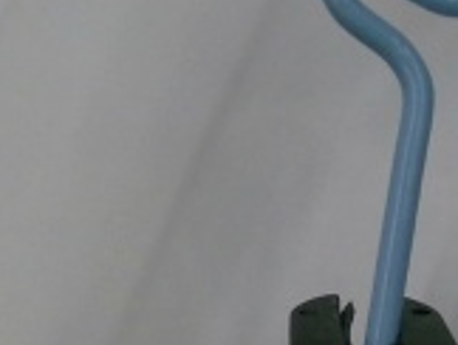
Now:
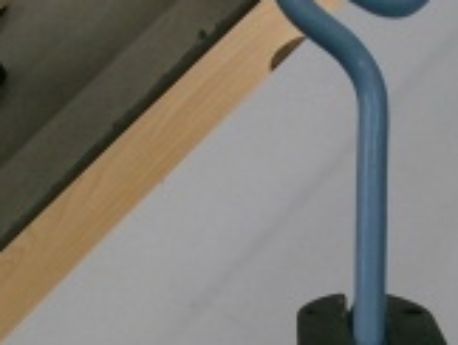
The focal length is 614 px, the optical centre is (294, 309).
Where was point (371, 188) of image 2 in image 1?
moved
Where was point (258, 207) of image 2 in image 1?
out of view
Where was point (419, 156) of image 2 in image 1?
out of view
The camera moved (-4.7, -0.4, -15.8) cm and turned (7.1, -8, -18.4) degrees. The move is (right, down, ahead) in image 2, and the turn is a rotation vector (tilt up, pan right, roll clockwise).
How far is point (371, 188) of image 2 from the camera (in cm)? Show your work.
In image 1: it moved, so can't triangulate
Depth: about 8.9 cm
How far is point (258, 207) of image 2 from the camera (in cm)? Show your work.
In image 1: out of view, so can't triangulate
Depth: about 38.1 cm
